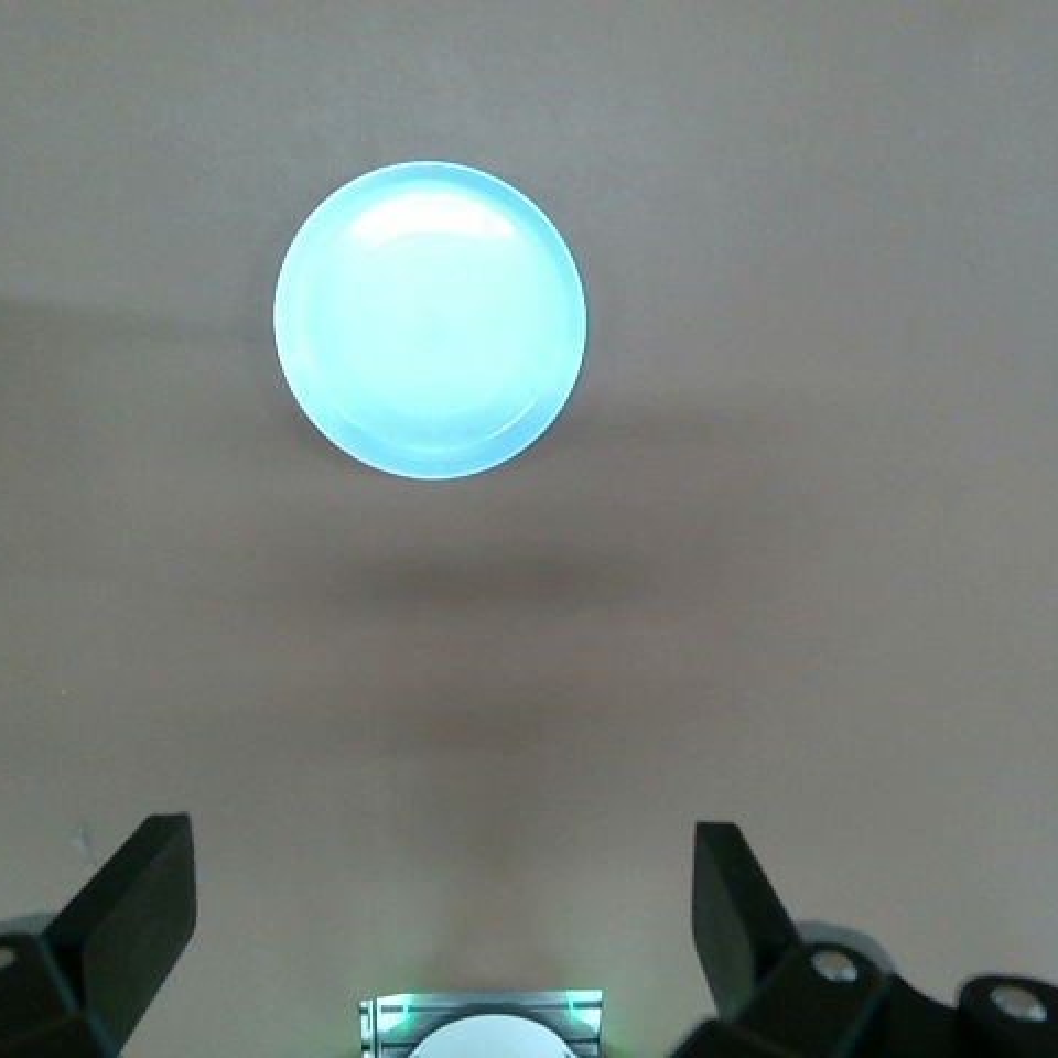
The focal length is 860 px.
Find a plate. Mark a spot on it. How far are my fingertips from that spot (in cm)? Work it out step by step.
Where the fingertips would meet: at (451, 843), depth ≈ 16.4 cm
Plate: at (430, 303), depth ≈ 51.8 cm
Ahead = object depth - fingertip depth = 51.8 - 16.4 = 35.4 cm
Right of the fingertips ≈ -3.6 cm
Down from the fingertips ≈ -19.9 cm
Total distance = sqrt(ahead^2 + right^2 + down^2) = sqrt(35.4^2 + (-3.6)^2 + (-19.9)^2) = 40.8 cm
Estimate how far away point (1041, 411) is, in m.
0.56
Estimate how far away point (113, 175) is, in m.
0.49
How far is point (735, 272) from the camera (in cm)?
52.2
